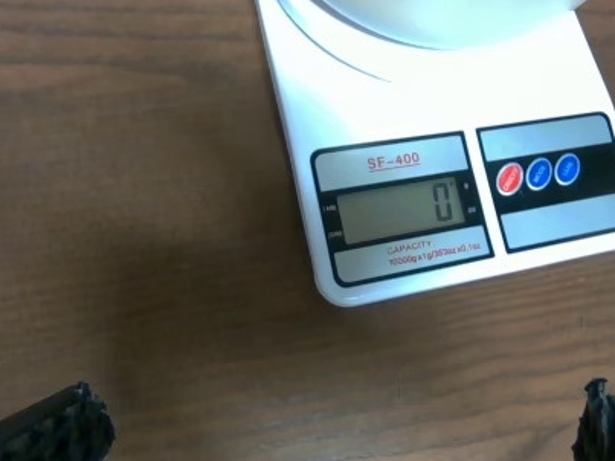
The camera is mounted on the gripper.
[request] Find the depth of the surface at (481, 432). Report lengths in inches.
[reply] Maybe 7.5in.
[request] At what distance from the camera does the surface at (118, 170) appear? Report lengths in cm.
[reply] I'd estimate 21.1cm.
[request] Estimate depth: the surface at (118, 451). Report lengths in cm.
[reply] Roughly 17.8cm.
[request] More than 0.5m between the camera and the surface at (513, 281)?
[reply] No
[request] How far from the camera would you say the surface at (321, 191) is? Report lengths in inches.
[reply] The depth is 7.7in.
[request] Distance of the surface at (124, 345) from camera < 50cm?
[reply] Yes
